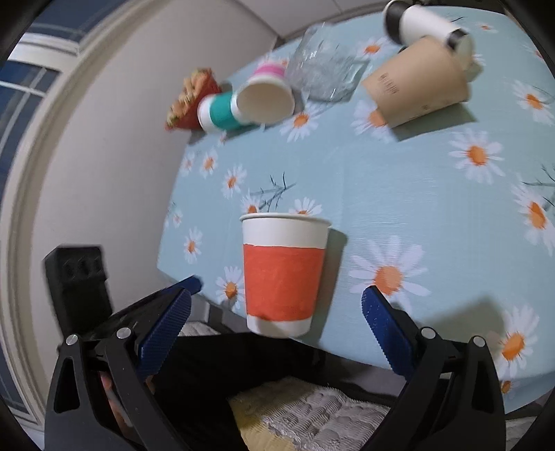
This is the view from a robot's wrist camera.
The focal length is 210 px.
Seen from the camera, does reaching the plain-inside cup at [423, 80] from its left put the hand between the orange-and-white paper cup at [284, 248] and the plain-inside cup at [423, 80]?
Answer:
yes
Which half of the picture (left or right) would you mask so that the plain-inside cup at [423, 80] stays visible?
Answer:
left
